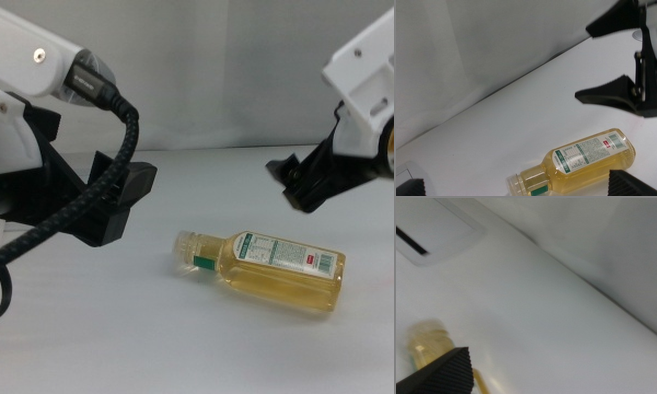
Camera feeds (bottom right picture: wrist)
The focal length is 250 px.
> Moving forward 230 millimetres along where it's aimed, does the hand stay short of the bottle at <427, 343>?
no
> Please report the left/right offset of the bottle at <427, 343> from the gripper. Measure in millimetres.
164 to the left
